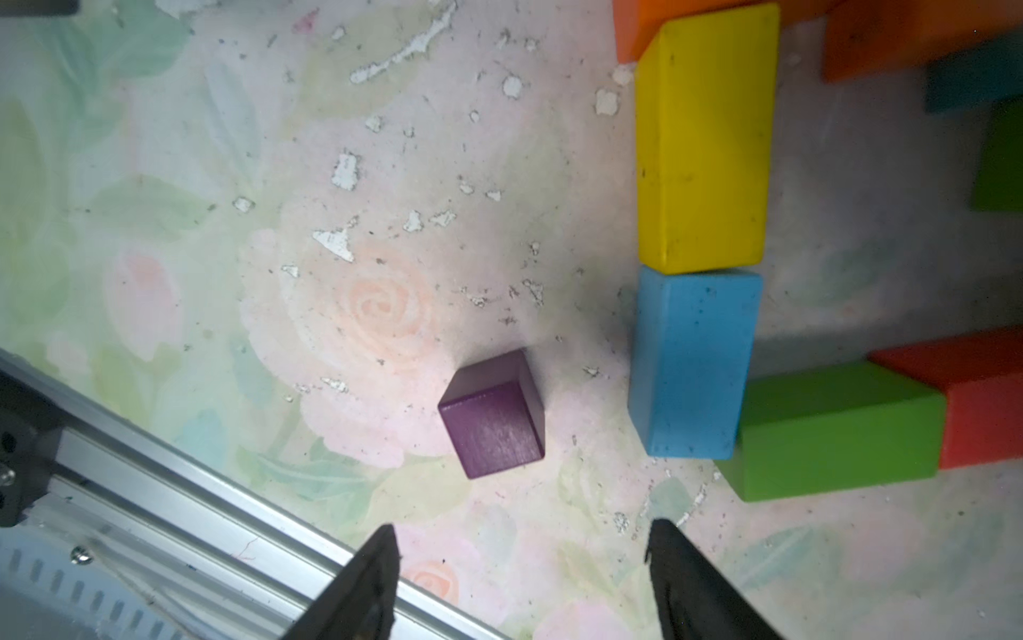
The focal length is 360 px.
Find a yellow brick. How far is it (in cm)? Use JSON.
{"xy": [705, 72], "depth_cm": 9.0}
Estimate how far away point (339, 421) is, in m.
0.155
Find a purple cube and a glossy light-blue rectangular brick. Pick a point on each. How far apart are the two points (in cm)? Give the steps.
Purple cube: pixel (492, 409), depth ≈ 11.8 cm
Glossy light-blue rectangular brick: pixel (698, 310), depth ≈ 10.6 cm
Difference across the image ≈ 6.8 cm
Depth difference = 11.8 - 10.6 = 1.2 cm
Straight-line distance = √(difference across the image² + depth difference²) = √(6.8² + 1.2²) = 6.9 cm
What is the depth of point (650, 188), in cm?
10.7
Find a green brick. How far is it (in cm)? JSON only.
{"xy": [839, 428], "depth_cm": 11.5}
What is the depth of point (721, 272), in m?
0.106
